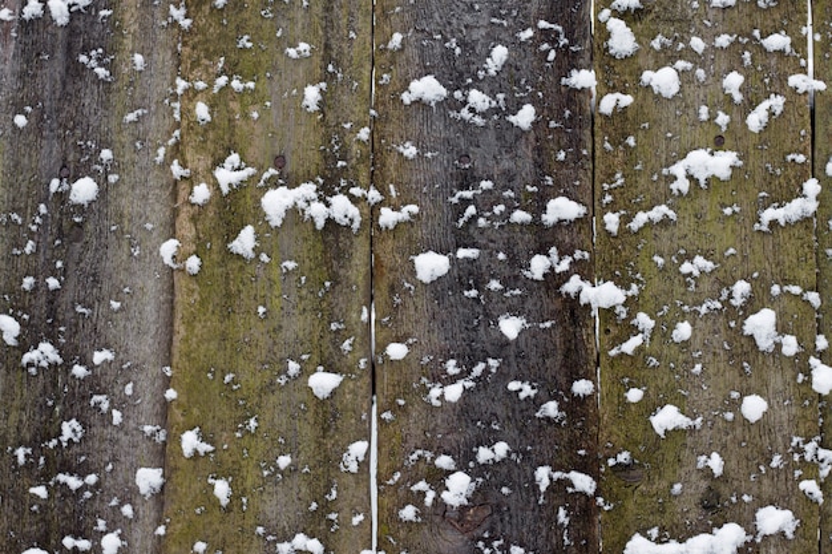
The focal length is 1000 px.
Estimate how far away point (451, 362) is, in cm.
64.9
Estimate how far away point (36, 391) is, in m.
0.660
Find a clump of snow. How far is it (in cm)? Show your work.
Position in the image: (702, 168)
Endpoints: (665, 174), (738, 157)
Size in pixels = √((738 - 665)² + (174 - 157)²) = 75 px
Physical size ≈ 4.9 cm
Depth = focal length · physical size / size in pixels = 1000 · 4.9 / 75 = 65.3 cm
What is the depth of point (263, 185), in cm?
65.8
